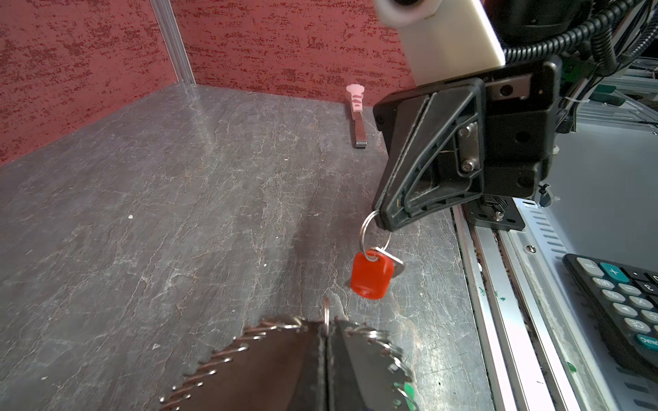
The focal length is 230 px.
Determine whether the gripper is lined up with the red-tagged key to a tolerance of 0.99 centimetres. Return a boolean.
False
How far forward must the end effector still travel before its fingertips draw level with the red-tagged key?
3.1 centimetres
